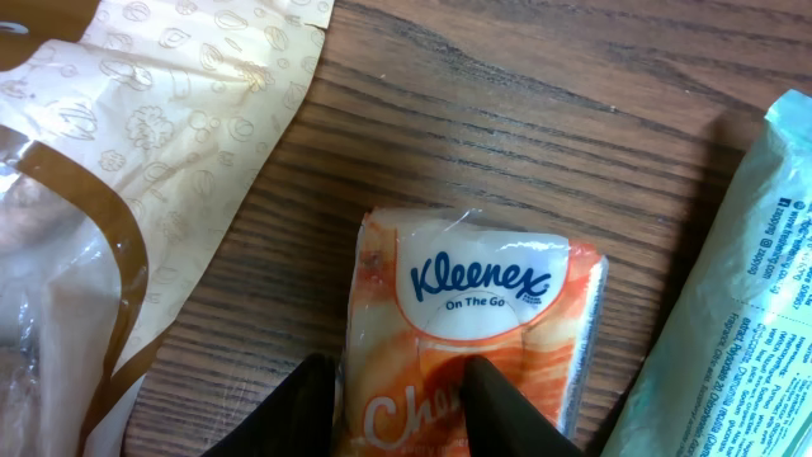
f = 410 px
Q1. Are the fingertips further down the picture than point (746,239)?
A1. Yes.

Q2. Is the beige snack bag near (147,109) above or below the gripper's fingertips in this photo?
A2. In the photo, the beige snack bag near (147,109) is above the gripper's fingertips.

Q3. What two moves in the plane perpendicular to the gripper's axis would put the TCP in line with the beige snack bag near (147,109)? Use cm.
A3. It's 4.8 centimeters left and 5.9 centimeters up.

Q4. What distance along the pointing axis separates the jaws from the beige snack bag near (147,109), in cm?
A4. 0.8 centimeters.

